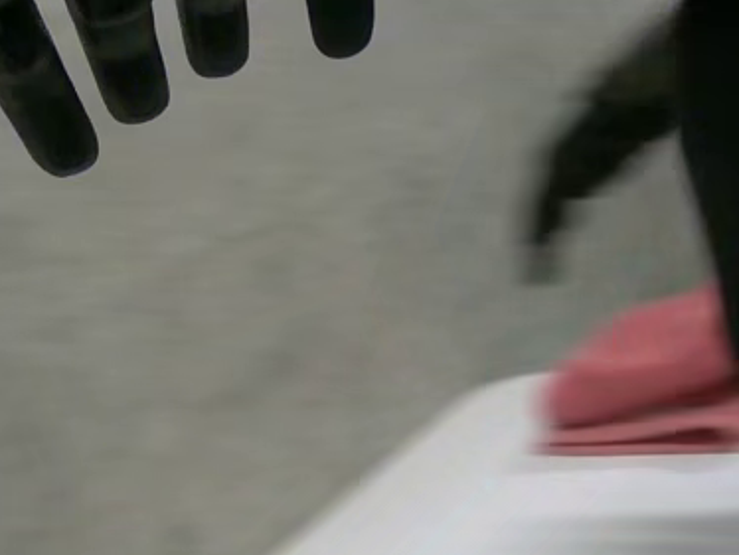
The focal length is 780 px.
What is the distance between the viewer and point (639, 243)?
1.31 m

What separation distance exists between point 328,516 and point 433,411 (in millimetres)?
207

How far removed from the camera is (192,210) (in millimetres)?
800

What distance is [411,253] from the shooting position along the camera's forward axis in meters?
0.98

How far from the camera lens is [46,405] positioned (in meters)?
0.66

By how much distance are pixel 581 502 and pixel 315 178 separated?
504mm

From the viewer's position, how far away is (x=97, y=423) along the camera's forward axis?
68.3cm

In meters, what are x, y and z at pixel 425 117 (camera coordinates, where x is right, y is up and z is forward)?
(0.075, 0.212, 1.056)

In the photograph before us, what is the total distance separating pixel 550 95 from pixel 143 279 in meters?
0.77

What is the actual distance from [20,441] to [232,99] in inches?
16.79

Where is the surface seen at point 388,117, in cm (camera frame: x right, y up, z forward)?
(2.4, 20.3, 101.0)

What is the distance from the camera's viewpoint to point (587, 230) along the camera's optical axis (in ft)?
4.04

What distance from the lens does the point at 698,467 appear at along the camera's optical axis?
20.33 inches

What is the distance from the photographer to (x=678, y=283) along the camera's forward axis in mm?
1370

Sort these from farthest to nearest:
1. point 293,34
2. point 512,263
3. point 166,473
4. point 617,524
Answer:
point 512,263
point 293,34
point 166,473
point 617,524

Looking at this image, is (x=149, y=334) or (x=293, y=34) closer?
(x=149, y=334)

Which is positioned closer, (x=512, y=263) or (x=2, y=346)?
(x=2, y=346)

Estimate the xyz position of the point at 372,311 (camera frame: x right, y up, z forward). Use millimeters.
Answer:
(3, -41, 915)

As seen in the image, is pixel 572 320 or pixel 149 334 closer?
pixel 149 334

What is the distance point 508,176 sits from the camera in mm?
1138

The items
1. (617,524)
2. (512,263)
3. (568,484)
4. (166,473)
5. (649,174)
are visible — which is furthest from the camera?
(649,174)

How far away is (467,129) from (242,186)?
0.39 meters

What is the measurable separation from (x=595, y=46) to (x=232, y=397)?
95.2 centimetres
